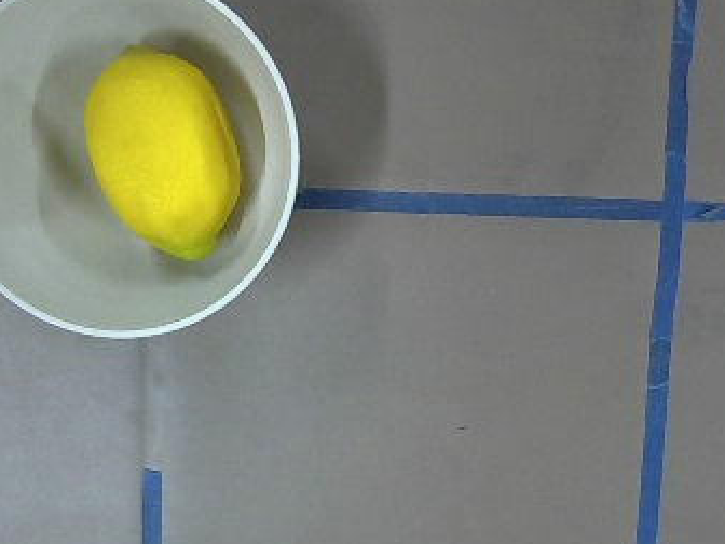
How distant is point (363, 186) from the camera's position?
1.557ft

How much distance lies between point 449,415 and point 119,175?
0.631 ft

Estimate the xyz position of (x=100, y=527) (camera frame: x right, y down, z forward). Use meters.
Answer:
(-0.132, 0.129, 0.503)

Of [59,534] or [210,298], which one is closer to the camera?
[210,298]

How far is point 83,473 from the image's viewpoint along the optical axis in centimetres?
50.0

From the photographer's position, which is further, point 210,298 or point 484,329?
point 484,329

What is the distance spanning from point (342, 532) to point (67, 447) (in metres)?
0.143

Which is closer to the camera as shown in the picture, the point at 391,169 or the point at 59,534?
the point at 391,169

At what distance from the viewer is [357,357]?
1.590ft

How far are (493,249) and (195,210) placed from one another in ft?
0.467

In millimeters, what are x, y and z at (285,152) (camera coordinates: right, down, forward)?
(-32, -50, 415)

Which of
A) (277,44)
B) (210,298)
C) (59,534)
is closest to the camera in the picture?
(210,298)

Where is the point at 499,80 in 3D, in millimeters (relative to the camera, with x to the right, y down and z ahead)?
(64, -89, 464)

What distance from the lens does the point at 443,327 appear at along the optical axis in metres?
0.480

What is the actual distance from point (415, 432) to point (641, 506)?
11.7 centimetres

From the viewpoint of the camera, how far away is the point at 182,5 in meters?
0.415

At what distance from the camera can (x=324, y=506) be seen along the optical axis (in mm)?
495

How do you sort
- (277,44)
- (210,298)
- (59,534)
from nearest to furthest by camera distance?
(210,298) < (277,44) < (59,534)

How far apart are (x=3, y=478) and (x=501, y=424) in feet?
0.821

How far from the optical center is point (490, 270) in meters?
0.476

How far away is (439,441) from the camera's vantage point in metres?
0.487

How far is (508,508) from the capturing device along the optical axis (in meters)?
0.489

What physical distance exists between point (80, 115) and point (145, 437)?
0.521 ft
